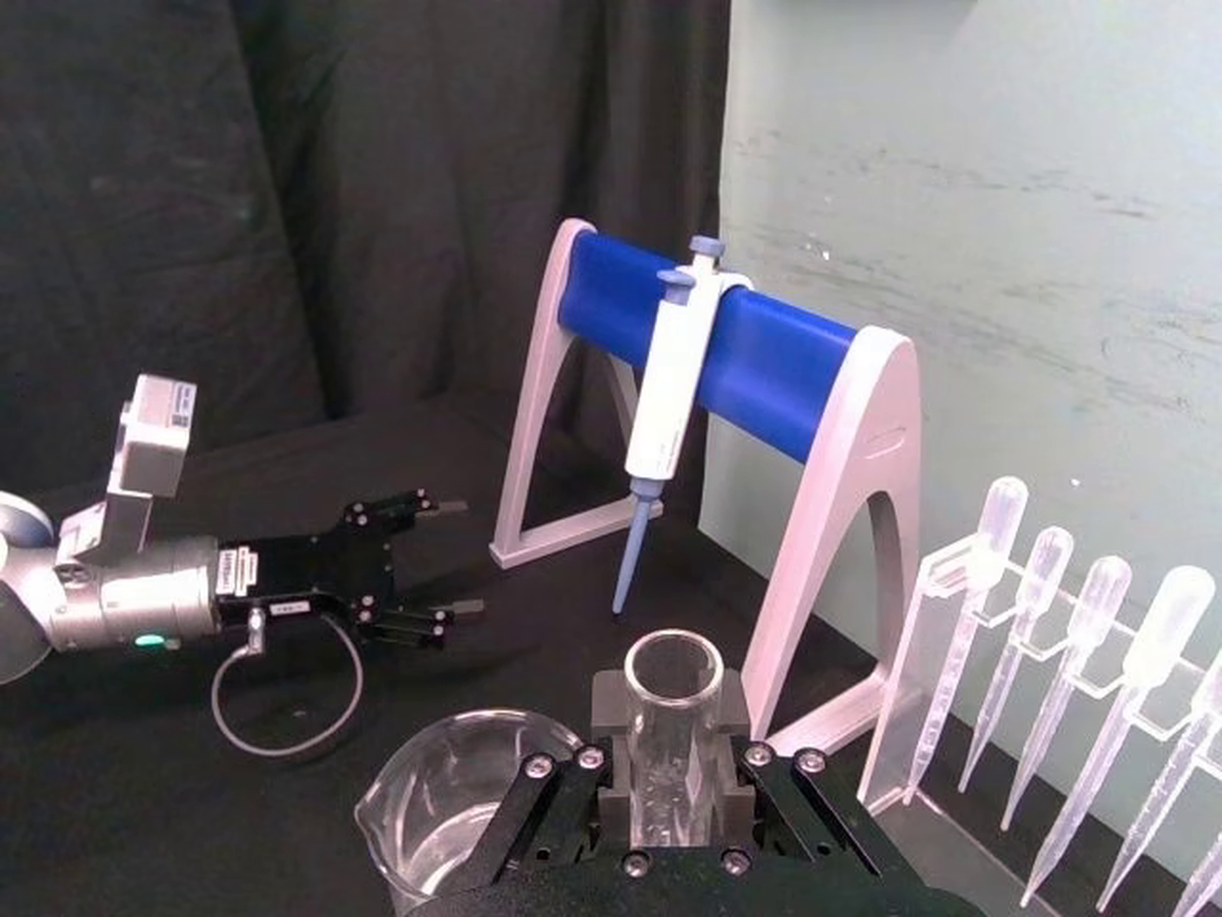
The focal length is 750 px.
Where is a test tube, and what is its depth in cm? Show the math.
Position in the image: (673, 667)
Endpoints: (629, 737), (715, 737)
Apparent span = 715 − 629 = 86 px
True span ≈ 1.6 cm
Distance = focal length × true span / apparent span = 750 × 1.6 / 86 = 14.0 cm
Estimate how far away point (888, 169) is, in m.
0.742
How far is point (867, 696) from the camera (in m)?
0.495
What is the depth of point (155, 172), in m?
0.658
